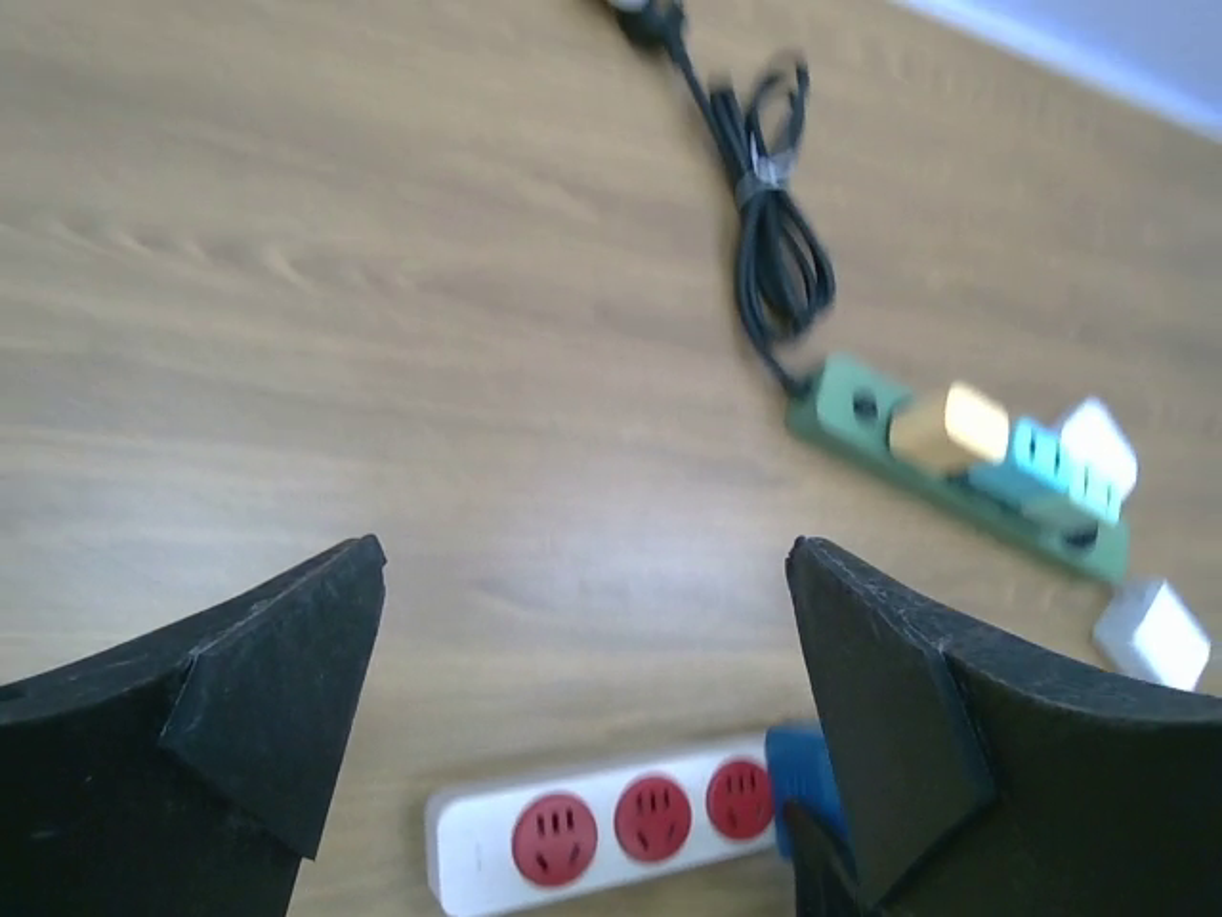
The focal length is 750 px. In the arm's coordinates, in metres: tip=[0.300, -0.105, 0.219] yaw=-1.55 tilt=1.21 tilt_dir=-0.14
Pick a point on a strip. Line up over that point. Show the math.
Strip: at (604, 826)
Going straight down, the gripper lands at: (432, 628)
Gap right in the image ≈ 0.071 m
Gap up in the image ≈ -0.083 m
Image right, in the arm's axes = (cos(yaw), sin(yaw)) = (cos(-1.55), sin(-1.55)) = (0.021, -1.000)
Image up, in the arm's axes = (-sin(yaw), cos(yaw)) = (1.000, 0.021)
Move = gap right · image right + gap up · image up = 0.071 · (0.021, -1.000) + (-0.083) · (1.000, 0.021) = (-0.082, -0.073) m
New position = tip + move = (0.300, -0.105) + (-0.082, -0.073) = (0.218, -0.178) m
Distance to move = √((-0.082)² + (-0.073)²) = 0.110 m
Lined up before moving (within 0.02 m)? 0.110 ≥ 0.02, so no
